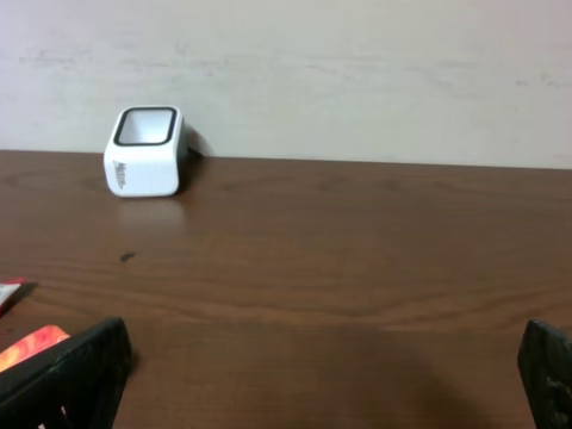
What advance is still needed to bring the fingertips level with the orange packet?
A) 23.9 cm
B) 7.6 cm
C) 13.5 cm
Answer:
C)
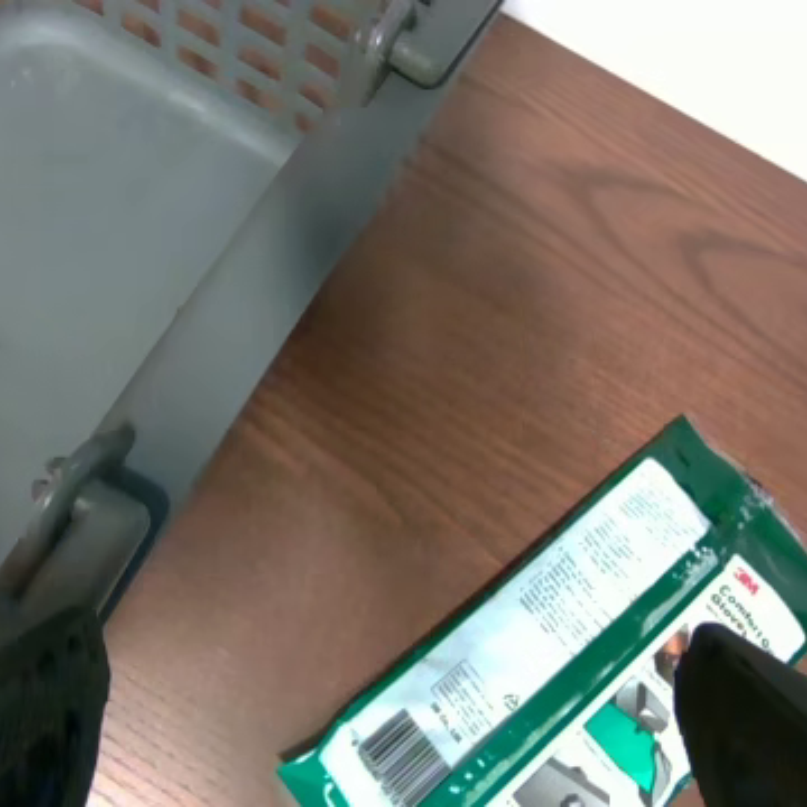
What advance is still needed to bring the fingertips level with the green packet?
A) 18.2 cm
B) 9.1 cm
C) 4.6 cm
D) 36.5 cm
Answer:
A)
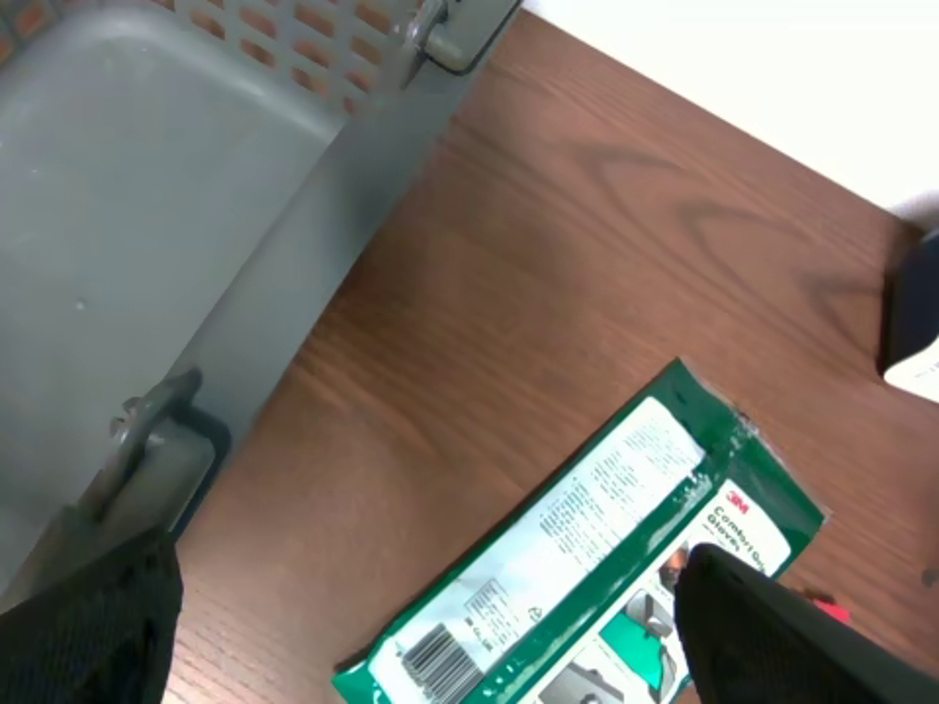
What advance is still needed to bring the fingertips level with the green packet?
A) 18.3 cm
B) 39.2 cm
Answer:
A)
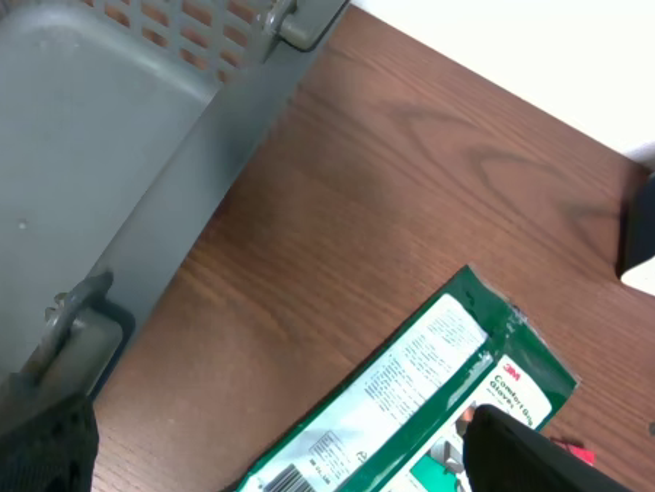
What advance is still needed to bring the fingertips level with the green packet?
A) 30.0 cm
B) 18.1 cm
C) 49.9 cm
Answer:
B)
